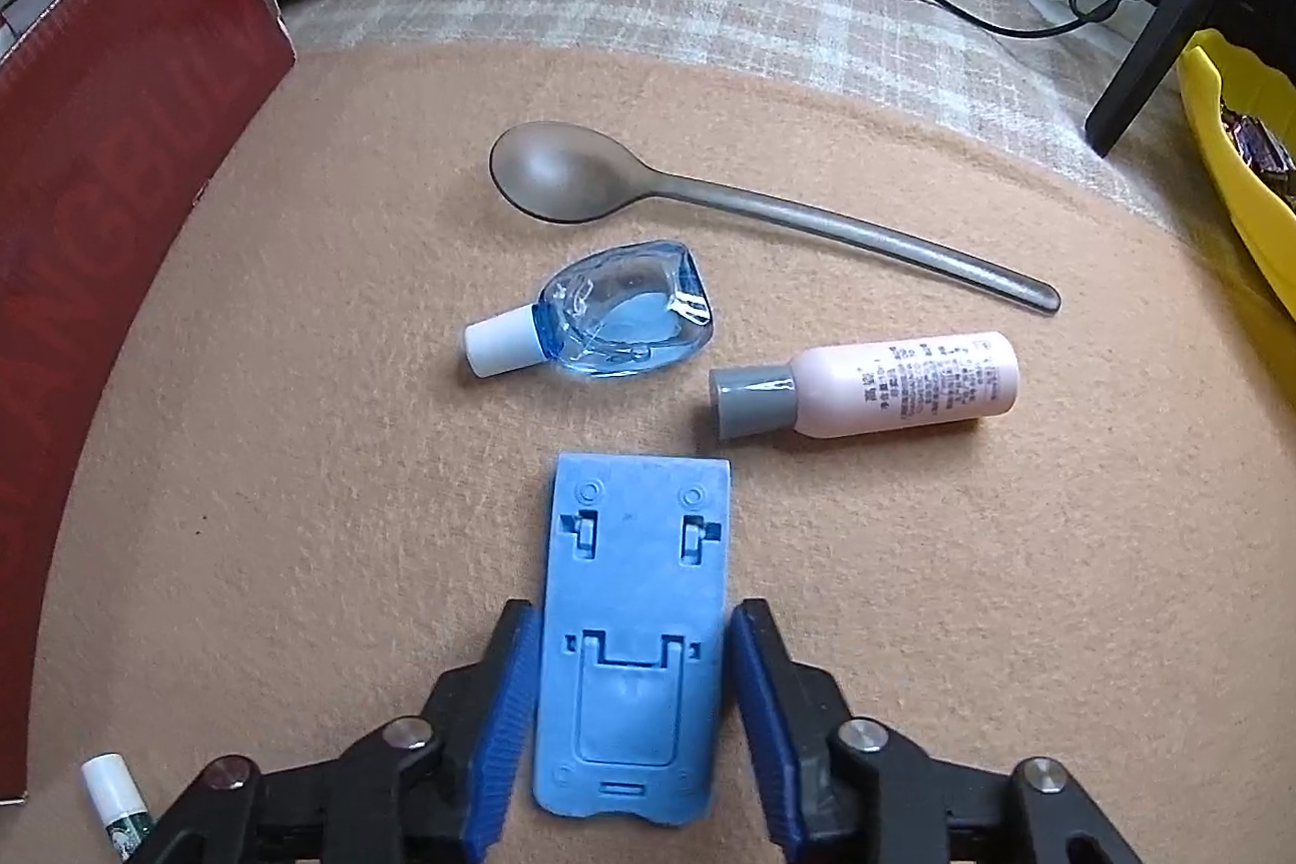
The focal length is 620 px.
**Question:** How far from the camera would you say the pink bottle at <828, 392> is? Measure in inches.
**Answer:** Close to 4.8 inches.

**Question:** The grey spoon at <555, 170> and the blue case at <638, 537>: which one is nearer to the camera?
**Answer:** The blue case is in front.

